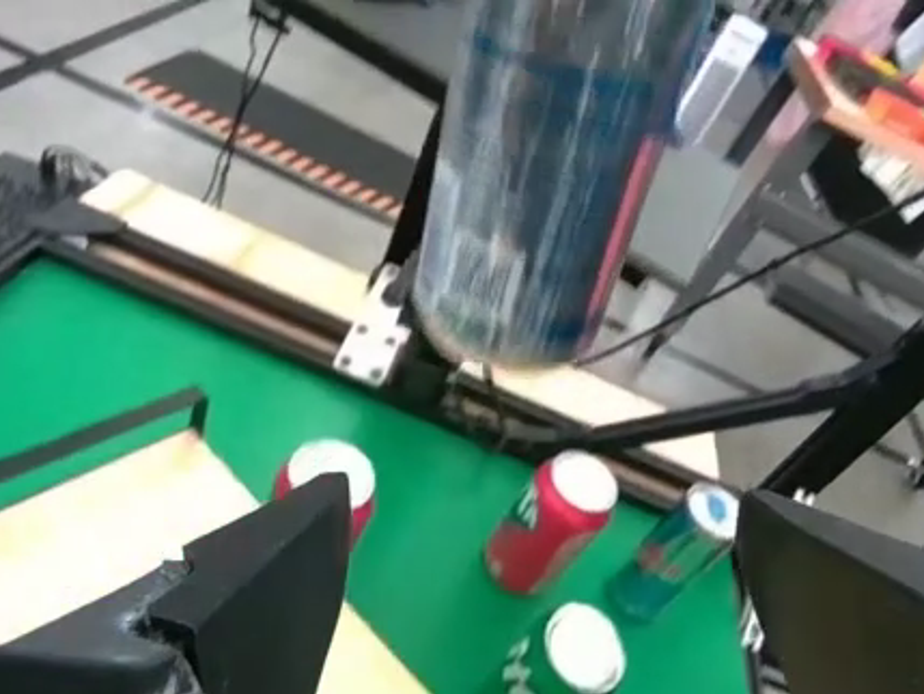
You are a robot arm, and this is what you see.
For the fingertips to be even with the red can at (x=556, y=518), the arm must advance 14.2 inches.
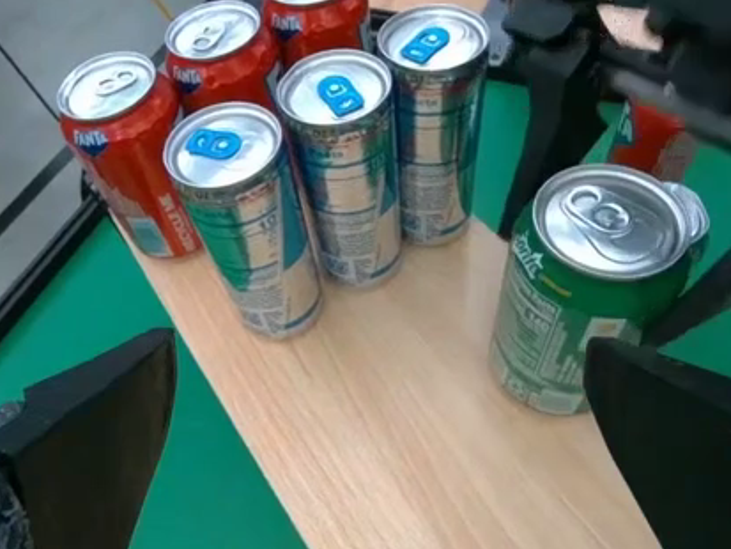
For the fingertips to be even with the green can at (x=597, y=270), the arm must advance 3.6 inches.
